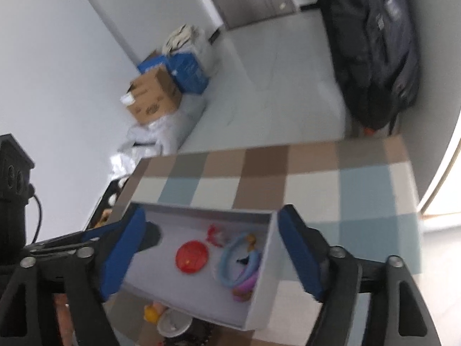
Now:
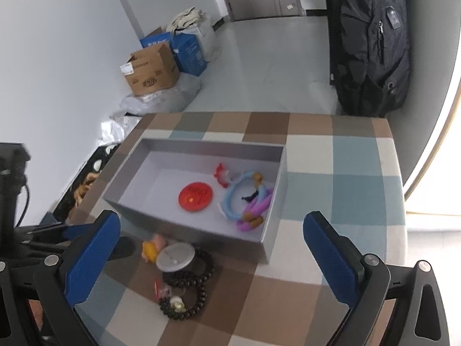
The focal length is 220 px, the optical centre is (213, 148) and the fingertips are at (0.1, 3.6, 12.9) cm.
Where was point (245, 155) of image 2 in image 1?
[236, 218]
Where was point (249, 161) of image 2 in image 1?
[241, 223]
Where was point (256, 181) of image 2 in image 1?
[249, 244]
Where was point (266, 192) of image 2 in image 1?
[258, 258]
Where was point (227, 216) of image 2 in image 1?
[222, 283]
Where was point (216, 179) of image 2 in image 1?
[210, 241]
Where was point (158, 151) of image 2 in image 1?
[152, 211]
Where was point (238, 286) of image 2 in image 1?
out of view
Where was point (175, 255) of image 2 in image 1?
[175, 320]
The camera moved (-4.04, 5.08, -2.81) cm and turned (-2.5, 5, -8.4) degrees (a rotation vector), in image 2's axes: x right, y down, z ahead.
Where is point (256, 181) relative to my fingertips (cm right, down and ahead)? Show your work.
Same point in image 1: (249, 244)
Lens distortion: too large to triangulate
Depth by eye ≈ 22.2 cm
Right of the camera ≈ 4.5 cm
Down from the camera ≈ 3.4 cm
Offset = (right, down, depth) − fingertips = (4.5, 3.4, 22.2) − (0.1, 3.6, 12.9) = (4.4, -0.2, 9.3) cm
Would the fingertips close on that exact spot? no
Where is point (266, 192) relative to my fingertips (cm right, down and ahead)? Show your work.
Same point in image 1: (258, 258)
Lens distortion: too large to triangulate
Depth by eye ≈ 20.5 cm
Right of the camera ≈ 5.2 cm
Down from the camera ≈ 4.2 cm
Offset = (right, down, depth) − fingertips = (5.2, 4.2, 20.5) − (0.1, 3.6, 12.9) = (5.1, 0.6, 7.6) cm
Would the fingertips close on that exact spot? no
